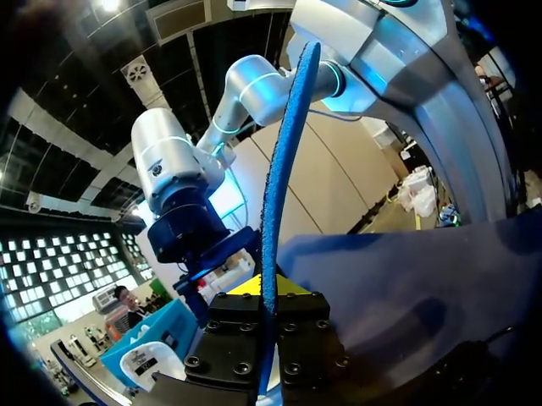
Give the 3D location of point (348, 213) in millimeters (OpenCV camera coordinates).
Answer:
(1083, 88, 2296)

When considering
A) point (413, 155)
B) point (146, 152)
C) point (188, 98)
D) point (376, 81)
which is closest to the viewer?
point (146, 152)

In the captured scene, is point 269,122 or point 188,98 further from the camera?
point 188,98

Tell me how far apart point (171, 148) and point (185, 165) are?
0.038 m

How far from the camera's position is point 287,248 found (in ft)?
2.913

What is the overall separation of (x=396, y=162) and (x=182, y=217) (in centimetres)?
295.5

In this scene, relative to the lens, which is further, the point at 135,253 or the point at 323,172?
the point at 135,253

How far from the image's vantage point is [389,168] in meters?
2.373

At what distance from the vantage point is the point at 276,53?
361.2cm

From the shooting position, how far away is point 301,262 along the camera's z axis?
0.584 m

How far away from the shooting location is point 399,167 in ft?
7.168

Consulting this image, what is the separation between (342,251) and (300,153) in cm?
200.0

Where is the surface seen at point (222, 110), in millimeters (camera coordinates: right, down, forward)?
(-135, -276, 445)

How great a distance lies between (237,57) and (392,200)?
4.532 metres

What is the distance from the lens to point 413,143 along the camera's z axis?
1615mm

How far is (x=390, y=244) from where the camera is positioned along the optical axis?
31.2cm

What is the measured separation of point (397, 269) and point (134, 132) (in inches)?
19.85

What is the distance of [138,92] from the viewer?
2.431m

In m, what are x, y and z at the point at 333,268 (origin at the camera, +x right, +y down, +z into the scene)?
(0.157, 0.152, 0.405)

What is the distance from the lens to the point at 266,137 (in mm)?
2212

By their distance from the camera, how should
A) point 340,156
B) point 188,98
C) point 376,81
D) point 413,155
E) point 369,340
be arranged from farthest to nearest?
point 188,98 → point 340,156 → point 413,155 → point 376,81 → point 369,340

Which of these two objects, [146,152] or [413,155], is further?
[413,155]

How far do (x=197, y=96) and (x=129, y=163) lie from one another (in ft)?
8.676
